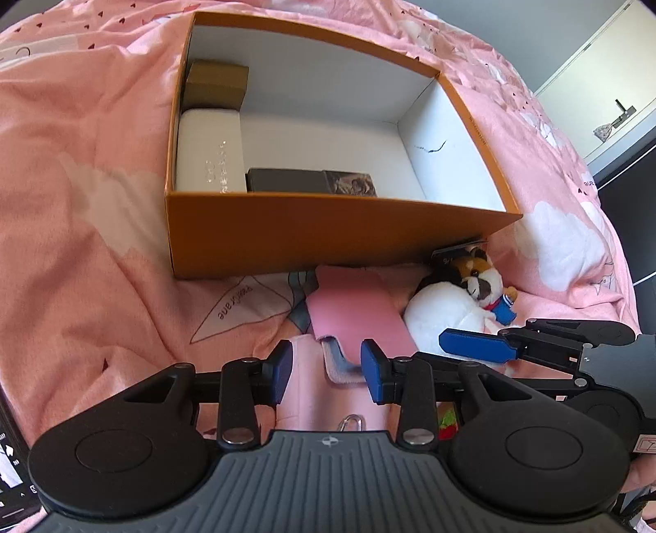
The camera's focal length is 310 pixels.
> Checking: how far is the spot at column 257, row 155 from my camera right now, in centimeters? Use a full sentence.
The distance between the lens and the spot at column 257, row 155 is 28.8 centimeters.
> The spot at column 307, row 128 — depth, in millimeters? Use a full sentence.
In camera coordinates, the spot at column 307, row 128 has a depth of 332 millimeters.
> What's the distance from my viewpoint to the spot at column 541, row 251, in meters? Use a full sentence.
The spot at column 541, row 251 lies at roughly 0.310 meters from the camera.
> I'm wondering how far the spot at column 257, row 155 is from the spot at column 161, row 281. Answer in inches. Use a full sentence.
The straight-line distance between the spot at column 161, row 281 and the spot at column 257, row 155 is 6.4 inches.
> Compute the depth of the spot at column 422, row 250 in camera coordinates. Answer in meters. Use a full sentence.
Looking through the camera, the spot at column 422, row 250 is about 0.284 meters away.
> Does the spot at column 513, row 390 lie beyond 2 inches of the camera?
Yes.
